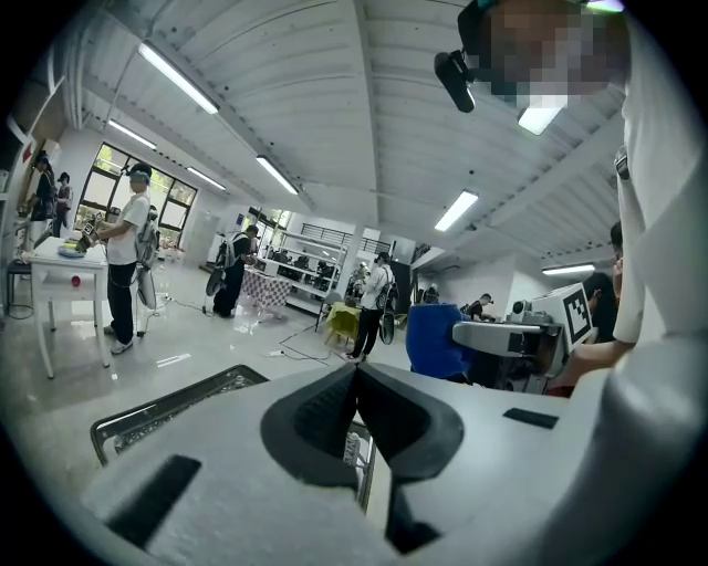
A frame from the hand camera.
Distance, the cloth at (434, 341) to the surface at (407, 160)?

Best guess: 258.2 centimetres.

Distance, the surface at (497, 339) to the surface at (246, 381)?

Best guess: 77.1 centimetres.

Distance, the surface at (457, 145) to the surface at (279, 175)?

Best guess: 272.4 centimetres.

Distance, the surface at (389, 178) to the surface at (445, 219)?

Best guess: 113.6 centimetres.

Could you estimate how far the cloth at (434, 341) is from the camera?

That's 16.7 centimetres.

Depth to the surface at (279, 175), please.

Depth: 248.6 centimetres.

